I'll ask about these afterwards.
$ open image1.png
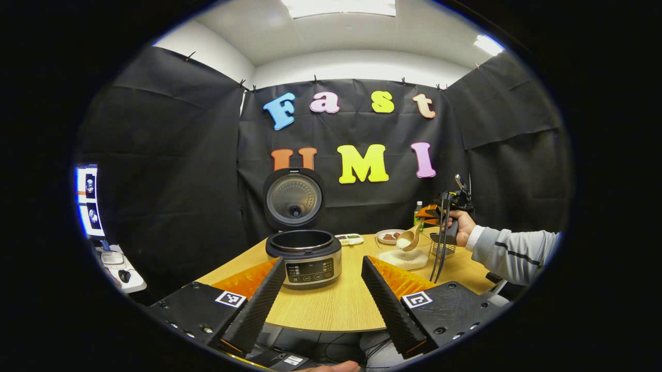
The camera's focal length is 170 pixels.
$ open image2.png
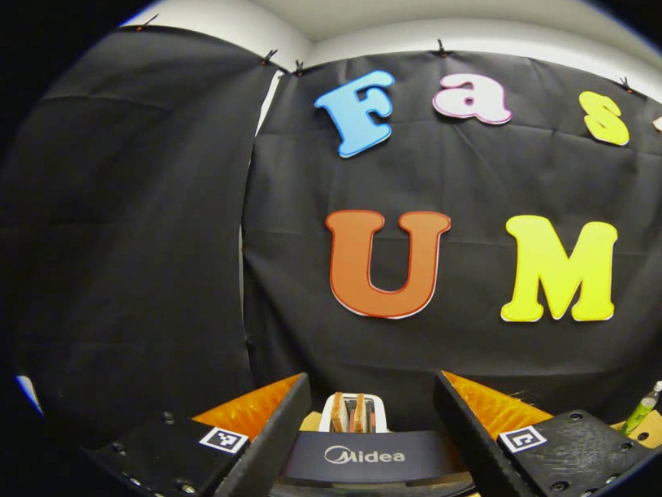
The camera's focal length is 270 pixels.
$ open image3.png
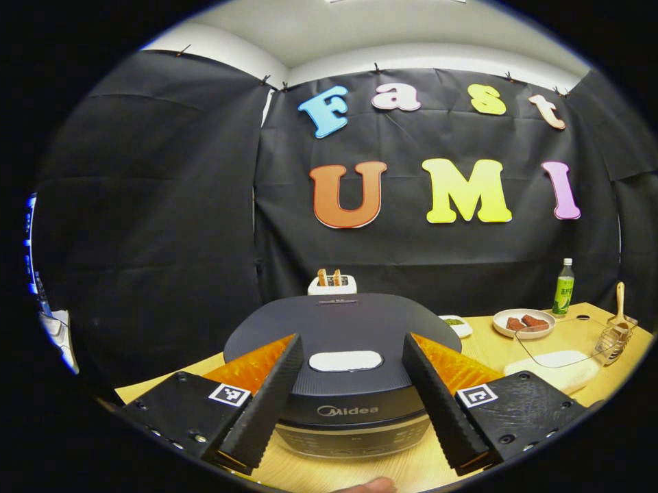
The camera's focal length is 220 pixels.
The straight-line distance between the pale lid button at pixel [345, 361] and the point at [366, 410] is 46 millimeters.
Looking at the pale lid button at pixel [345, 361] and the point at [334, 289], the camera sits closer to the pale lid button at pixel [345, 361].
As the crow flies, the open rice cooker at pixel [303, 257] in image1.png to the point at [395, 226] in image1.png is 916 millimeters.
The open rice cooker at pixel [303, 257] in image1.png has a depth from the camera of 384 millimeters.
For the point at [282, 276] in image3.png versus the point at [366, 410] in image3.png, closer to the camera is the point at [366, 410] in image3.png.
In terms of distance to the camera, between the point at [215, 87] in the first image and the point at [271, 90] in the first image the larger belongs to the point at [271, 90] in the first image.
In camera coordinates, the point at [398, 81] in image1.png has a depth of 1143 millimeters.
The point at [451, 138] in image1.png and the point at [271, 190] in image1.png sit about 1446 millimeters from each other.
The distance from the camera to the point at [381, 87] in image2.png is 709 millimeters.
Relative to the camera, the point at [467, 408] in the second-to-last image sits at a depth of 85 millimeters.
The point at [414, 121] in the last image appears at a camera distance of 781 millimeters.
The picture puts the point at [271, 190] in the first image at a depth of 569 millimeters.
